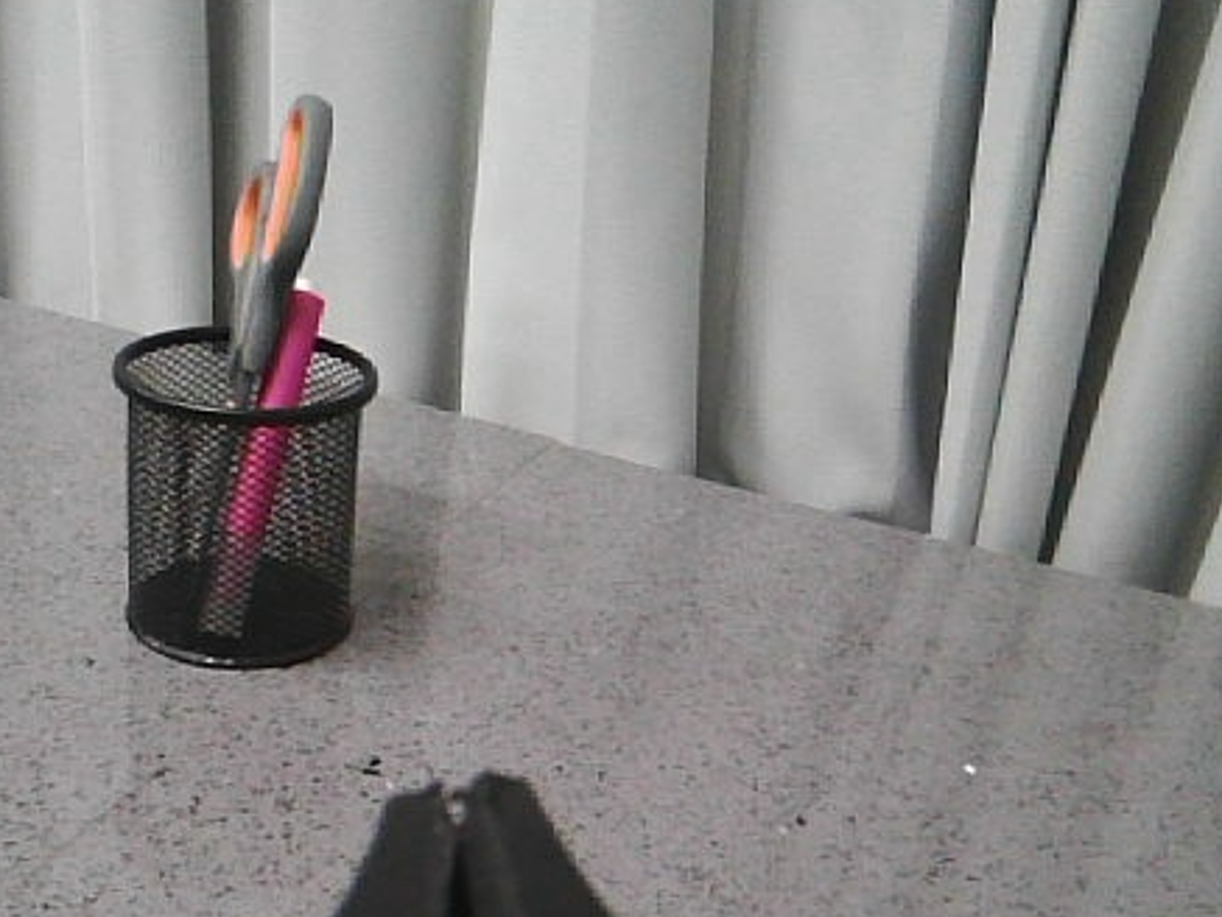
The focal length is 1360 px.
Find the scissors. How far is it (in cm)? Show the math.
Position in the image: (278, 208)
Opposite edges: (230, 356), (315, 95)
Apparent span = √((315 − 230)² + (356 − 95)²) = 274 px
Physical span ≈ 9.6 cm
Depth = focal length × physical span ÷ apparent span = 1360 × 9.6 ÷ 274 = 47.6 cm
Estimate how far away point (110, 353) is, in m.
0.747
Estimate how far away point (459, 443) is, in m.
0.680
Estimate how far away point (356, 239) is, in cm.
71.3
